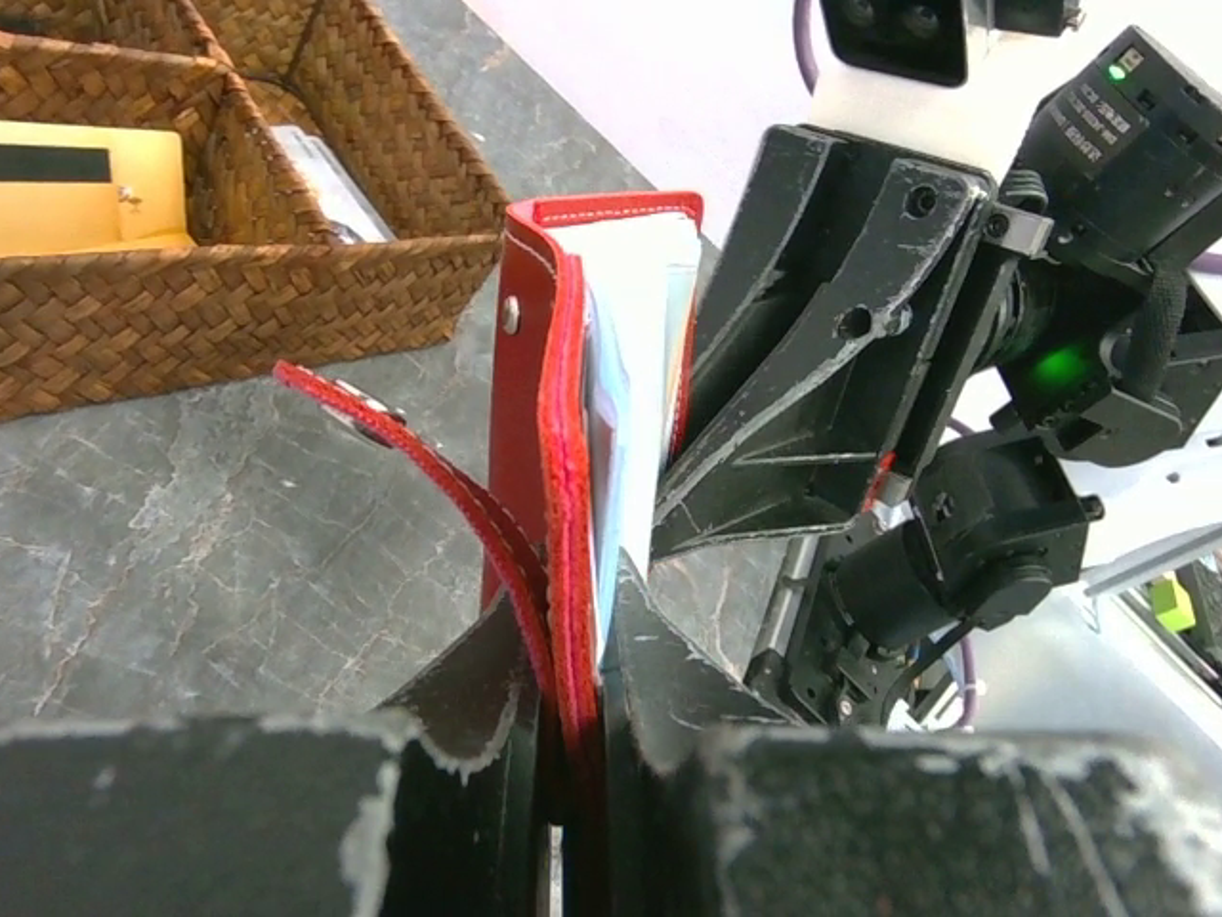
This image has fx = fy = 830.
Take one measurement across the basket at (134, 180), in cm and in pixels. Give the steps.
Real span ~ 12.5 cm
Opposite edges: (134, 50), (134, 396)
Span in pixels = 396 - 50 = 346 px
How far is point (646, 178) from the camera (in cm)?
69.0
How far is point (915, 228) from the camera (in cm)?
20.2
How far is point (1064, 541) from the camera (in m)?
0.393
